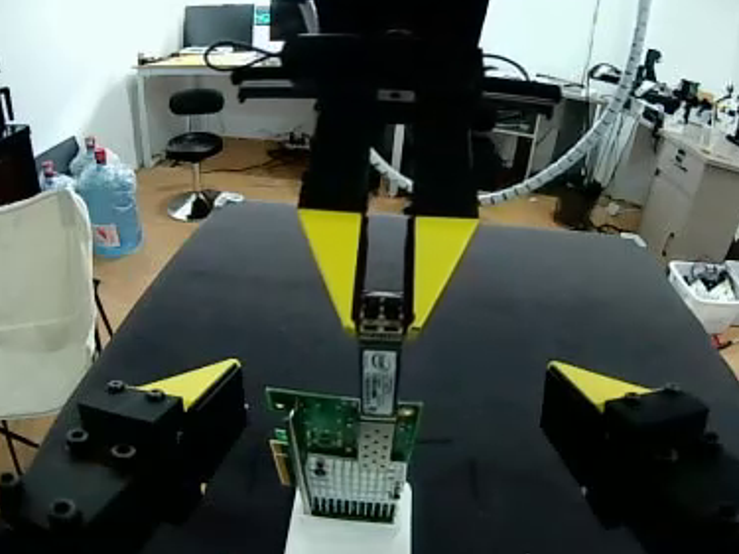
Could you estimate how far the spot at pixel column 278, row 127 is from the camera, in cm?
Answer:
It's about 294.6 centimetres away.
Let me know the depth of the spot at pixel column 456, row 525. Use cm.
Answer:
Its depth is about 25.2 centimetres.
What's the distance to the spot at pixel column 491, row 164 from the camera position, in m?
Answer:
Around 2.551 metres.
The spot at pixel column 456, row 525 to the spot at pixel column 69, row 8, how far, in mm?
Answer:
About 2581 millimetres.
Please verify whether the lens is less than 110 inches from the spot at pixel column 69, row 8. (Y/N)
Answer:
Y
